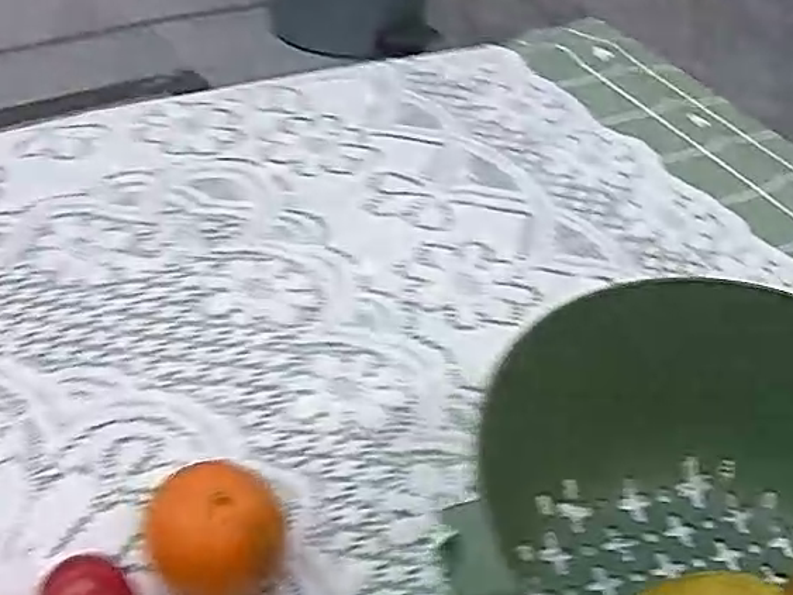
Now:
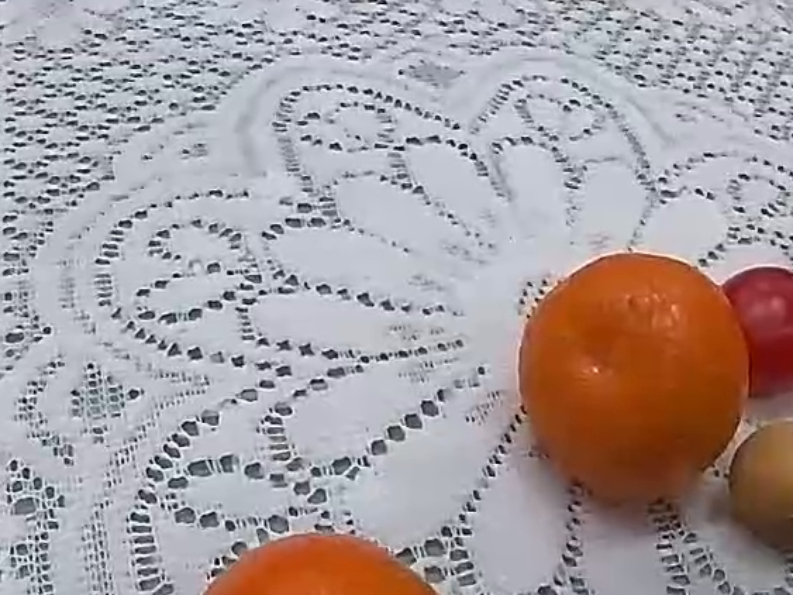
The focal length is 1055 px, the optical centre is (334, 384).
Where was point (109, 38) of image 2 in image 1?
out of view
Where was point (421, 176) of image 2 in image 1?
out of view
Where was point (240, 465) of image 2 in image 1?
out of view
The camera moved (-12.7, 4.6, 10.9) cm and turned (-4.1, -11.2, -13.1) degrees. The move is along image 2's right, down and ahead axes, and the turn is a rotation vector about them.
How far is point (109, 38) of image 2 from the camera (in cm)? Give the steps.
Match in image 1: out of view, so can't triangulate
Depth by eye ≈ 31.8 cm
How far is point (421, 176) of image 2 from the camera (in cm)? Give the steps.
Match in image 1: out of view, so can't triangulate
Depth by eye ≈ 27.7 cm
